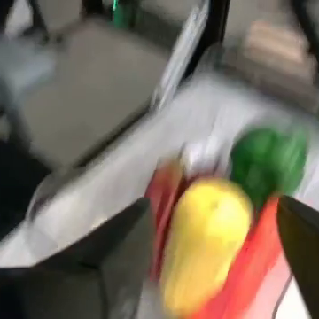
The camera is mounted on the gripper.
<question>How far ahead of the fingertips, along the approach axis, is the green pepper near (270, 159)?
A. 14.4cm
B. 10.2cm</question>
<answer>A. 14.4cm</answer>
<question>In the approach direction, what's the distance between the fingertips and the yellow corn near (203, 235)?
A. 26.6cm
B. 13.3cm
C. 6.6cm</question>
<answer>C. 6.6cm</answer>
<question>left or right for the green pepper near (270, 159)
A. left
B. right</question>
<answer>B. right</answer>
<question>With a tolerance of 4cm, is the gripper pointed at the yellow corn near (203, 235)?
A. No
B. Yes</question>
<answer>A. No</answer>
